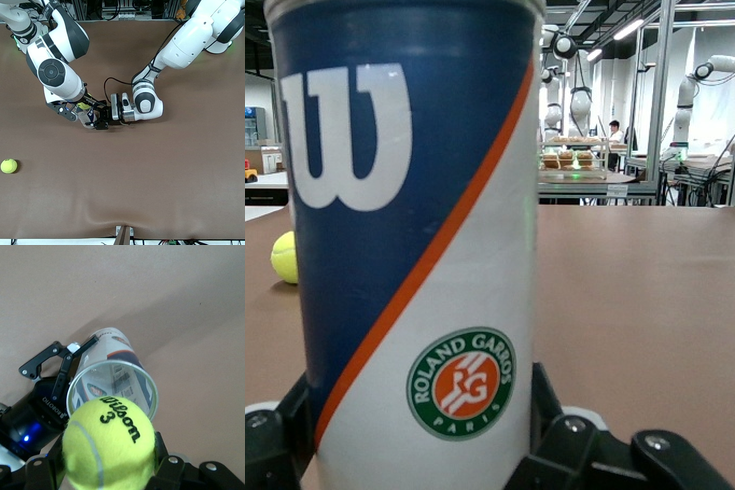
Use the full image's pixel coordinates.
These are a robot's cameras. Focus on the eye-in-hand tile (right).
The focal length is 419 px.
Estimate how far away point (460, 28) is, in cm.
9.1
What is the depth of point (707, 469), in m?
0.094
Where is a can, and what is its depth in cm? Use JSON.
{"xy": [413, 233], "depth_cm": 9.9}
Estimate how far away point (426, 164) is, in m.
0.096
